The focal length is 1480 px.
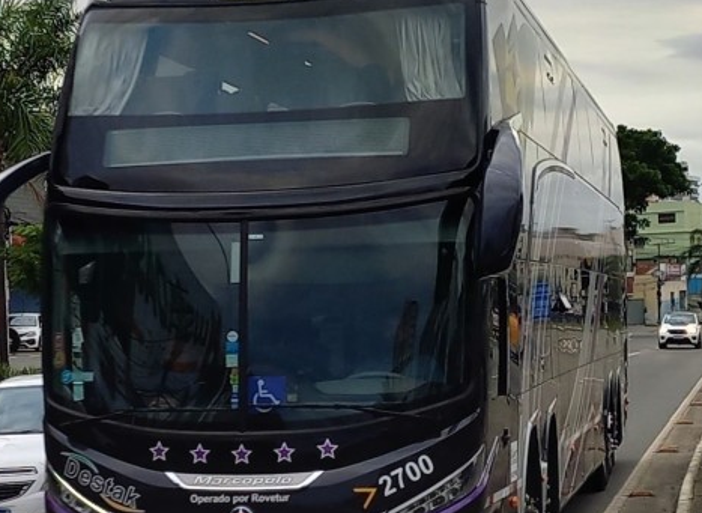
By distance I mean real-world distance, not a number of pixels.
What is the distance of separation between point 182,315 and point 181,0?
193 cm

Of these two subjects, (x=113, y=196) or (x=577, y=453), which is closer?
(x=113, y=196)

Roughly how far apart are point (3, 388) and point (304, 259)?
7107 millimetres

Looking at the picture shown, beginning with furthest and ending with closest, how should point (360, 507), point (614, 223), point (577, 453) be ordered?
point (614, 223), point (577, 453), point (360, 507)

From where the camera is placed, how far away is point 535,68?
36.4 feet

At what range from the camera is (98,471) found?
7.98 m

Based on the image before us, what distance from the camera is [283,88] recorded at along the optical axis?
8403 millimetres

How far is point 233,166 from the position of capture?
8197mm

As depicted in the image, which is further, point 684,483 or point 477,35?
point 684,483

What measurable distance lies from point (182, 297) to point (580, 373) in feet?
21.0

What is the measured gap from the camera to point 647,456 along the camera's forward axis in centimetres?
1974

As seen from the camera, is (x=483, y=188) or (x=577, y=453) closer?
(x=483, y=188)

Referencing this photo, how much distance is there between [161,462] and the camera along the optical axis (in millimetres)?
7890

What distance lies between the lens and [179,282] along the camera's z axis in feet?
26.8

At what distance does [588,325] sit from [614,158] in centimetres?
444

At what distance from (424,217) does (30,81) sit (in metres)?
19.5

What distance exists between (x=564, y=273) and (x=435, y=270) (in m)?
4.33

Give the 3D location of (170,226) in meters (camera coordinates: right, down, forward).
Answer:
(-0.99, -0.17, 8.17)

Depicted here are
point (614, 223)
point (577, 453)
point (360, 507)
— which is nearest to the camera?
point (360, 507)

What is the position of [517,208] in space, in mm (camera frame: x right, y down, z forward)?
(863, -248, 7711)

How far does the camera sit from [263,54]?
850 centimetres

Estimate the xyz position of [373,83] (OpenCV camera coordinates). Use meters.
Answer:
(0.13, -0.97, 8.39)

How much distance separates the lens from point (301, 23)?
338 inches
